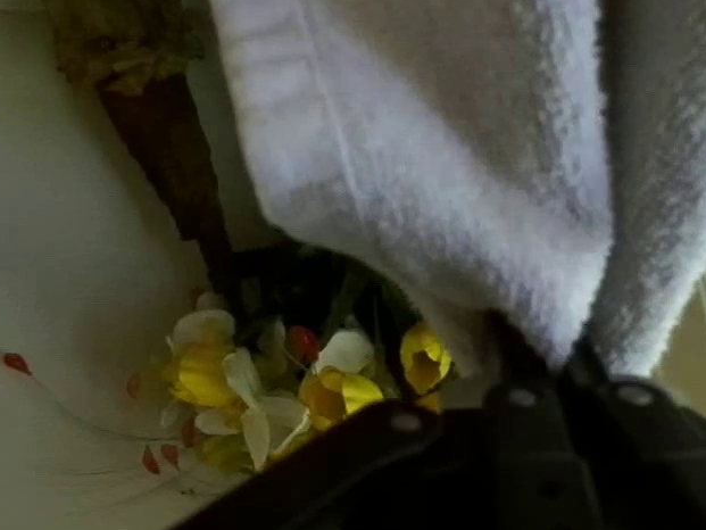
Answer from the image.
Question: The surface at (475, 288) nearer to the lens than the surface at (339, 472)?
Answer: No.

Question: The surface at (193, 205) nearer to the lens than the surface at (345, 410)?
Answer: No.

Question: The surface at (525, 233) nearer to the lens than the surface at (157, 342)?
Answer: Yes.

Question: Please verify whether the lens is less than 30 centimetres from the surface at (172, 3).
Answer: No.

